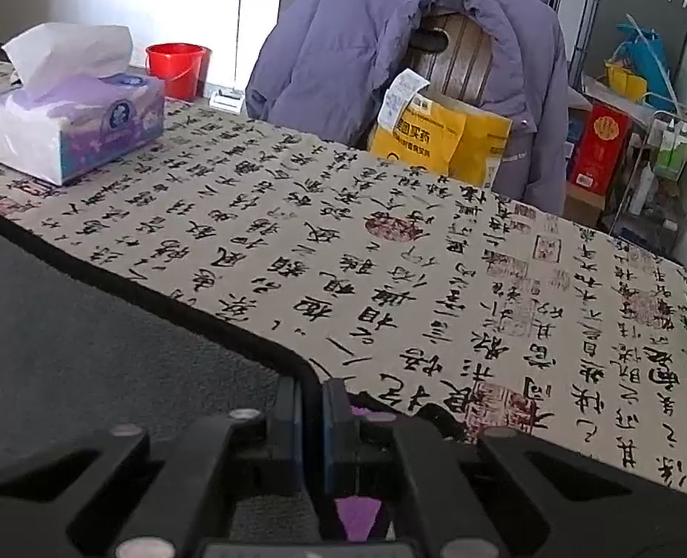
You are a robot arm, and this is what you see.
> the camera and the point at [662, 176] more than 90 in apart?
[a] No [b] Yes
a
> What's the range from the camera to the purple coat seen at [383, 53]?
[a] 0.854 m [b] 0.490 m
a
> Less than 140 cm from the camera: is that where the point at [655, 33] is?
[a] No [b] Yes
a
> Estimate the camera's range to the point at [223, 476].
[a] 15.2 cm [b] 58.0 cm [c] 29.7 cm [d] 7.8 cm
d
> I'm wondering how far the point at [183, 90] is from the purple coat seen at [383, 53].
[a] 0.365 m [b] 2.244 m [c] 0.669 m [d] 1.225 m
b
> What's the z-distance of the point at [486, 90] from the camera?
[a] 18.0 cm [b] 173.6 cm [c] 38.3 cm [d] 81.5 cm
d
